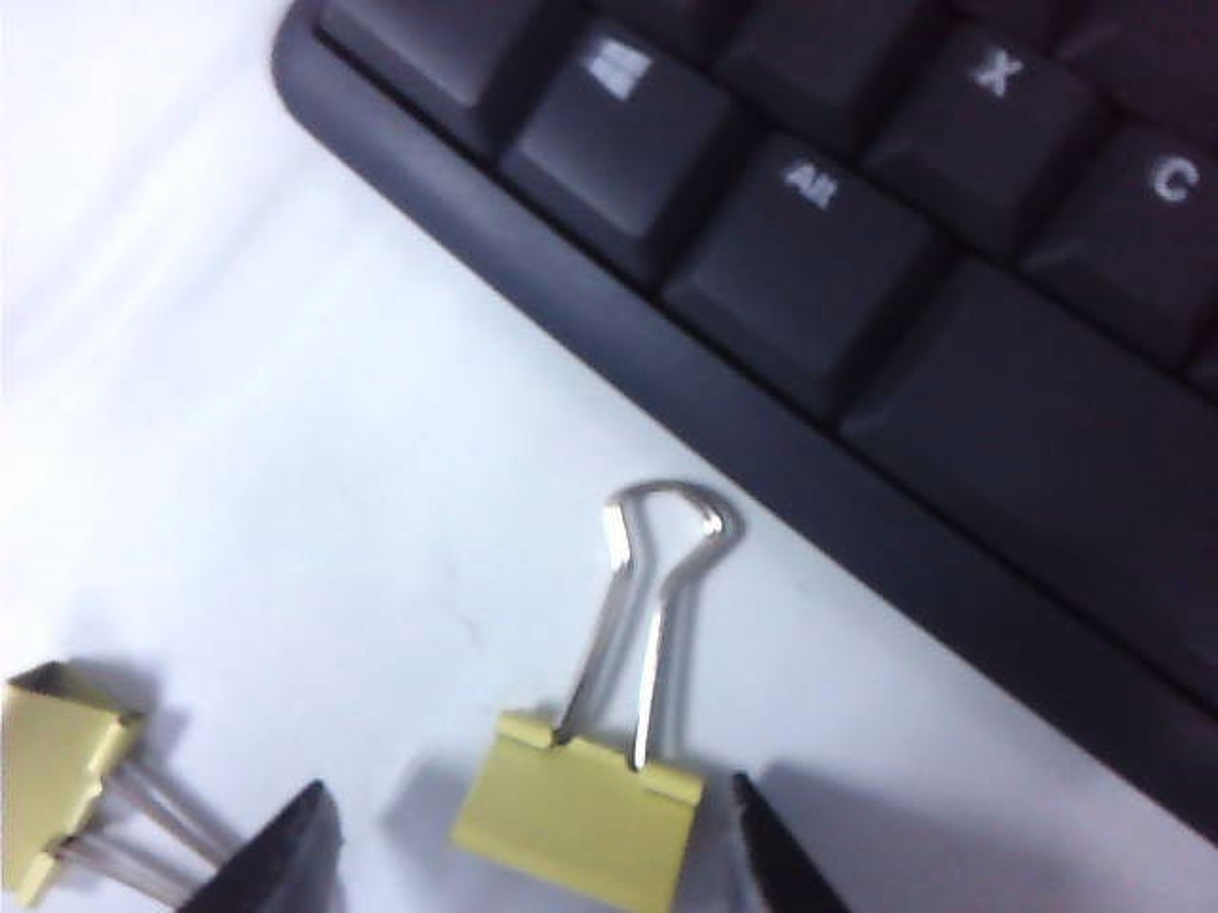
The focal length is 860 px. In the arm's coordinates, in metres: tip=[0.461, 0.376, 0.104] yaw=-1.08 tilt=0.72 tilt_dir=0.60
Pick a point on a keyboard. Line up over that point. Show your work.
Keyboard: at (885, 246)
Where the gripper would land: (550, 777)
Error right in the picture ≈ 0.037 m
Error up in the picture ≈ 0.056 m
Picture right, in the arm's axes = (cos(yaw), sin(yaw)) = (cos(-1.08), sin(-1.08)) = (0.471, -0.882)
Picture up, in the arm's axes = (-sin(yaw), cos(yaw)) = (0.882, 0.471)
Move = error right × picture right + error up × picture up = 0.037 × (0.471, -0.882) + 0.056 × (0.882, 0.471) = (0.067, -0.006) m
New position = tip + move = (0.461, 0.376) + (0.067, -0.006) = (0.528, 0.370) m
Length of the move = √(0.067² + (-0.006)²) = 0.067 m
Lined up before the move (within 0.02 m)? 0.067 ≥ 0.02, so no
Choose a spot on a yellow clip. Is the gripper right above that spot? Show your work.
Yellow clip: at (69, 733)
Where the gripper would land: (550, 777)
Error right in the picture ≈ -0.058 m
Error up in the picture ≈ 0.004 m
Picture right, in the arm's axes = (cos(yaw), sin(yaw)) = (cos(-1.08), sin(-1.08)) = (0.471, -0.882)
Picture up, in the arm's axes = (-sin(yaw), cos(yaw)) = (0.882, 0.471)
Move = error right × picture right + error up × picture up = -0.058 × (0.471, -0.882) + 0.004 × (0.882, 0.471) = (-0.024, 0.053) m
New position = tip + move = (0.461, 0.376) + (-0.024, 0.053) = (0.437, 0.429) m
Length of the move = √((-0.024)² + 0.053²) = 0.058 m
Lined up (within 0.02 m)? 0.058 ≥ 0.02, so no
